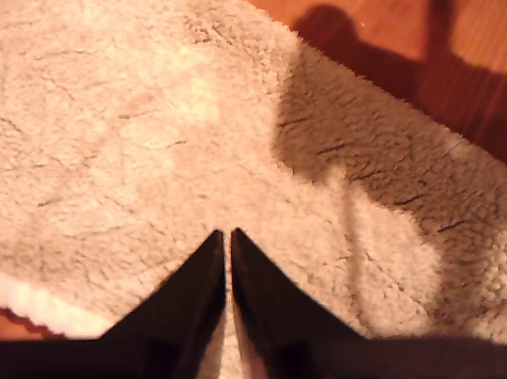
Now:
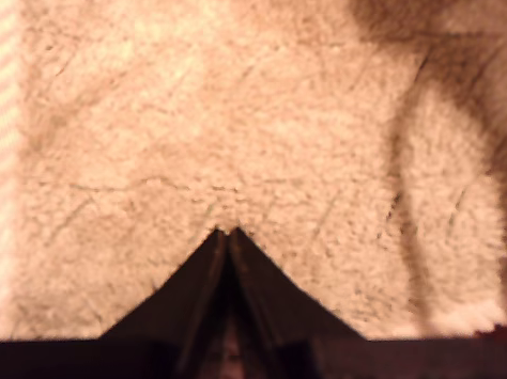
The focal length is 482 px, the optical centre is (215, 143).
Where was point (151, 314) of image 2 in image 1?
on the gripper
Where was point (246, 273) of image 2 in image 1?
on the gripper
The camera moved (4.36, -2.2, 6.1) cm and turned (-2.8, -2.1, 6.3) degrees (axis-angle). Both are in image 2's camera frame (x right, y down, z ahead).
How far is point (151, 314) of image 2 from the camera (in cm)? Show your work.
Match in image 1: it moves with the camera, so can't triangulate
Estimated depth ≈ 8.7 cm
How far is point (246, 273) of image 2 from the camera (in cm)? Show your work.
Match in image 1: it moves with the camera, so can't triangulate
Estimated depth ≈ 10.3 cm
